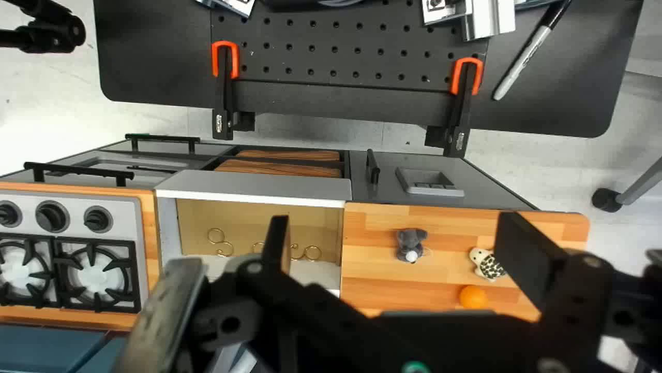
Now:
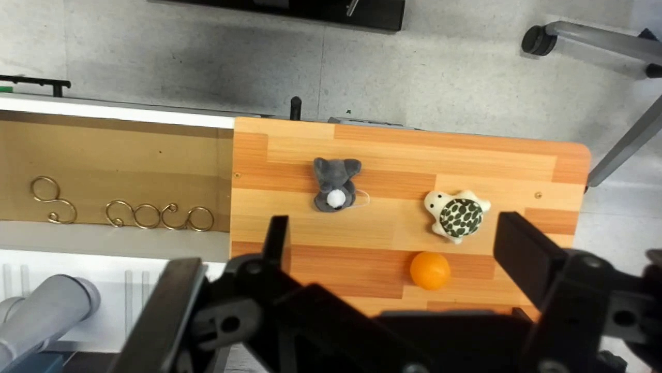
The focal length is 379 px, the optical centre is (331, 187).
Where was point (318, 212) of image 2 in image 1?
[399, 260]
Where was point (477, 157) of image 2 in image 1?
hidden
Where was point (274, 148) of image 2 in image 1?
[370, 221]
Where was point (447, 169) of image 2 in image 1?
[485, 233]
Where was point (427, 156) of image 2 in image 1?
[472, 224]
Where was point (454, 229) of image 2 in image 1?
[489, 273]
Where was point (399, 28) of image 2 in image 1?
hidden
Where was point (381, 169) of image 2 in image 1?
[440, 233]
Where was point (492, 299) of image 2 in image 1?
[517, 316]
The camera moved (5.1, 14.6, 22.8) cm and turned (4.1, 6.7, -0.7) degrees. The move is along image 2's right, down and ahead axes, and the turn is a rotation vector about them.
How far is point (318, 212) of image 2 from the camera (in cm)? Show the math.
In image 1: (399, 260)
Lens distortion: small
With the camera's turn undone = (399, 260) rotated by (-4.1, -6.7, 0.7) degrees = (354, 288)
Shift in y = 288 − 212 = 76 px
Pixels from centre = 288 − 187 = 101 px
Depth = (focal length × move down − pixels from centre × move ahead) / shift = (379 × 14.6 − 101 × 22.8) / 76 = (5533.4 − 2302.8) / 76 = 3230.6 / 76 = 42.5 cm
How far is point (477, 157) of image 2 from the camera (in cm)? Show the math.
In image 1: hidden, so can't triangulate
Estimated depth ≈ 42.8 cm
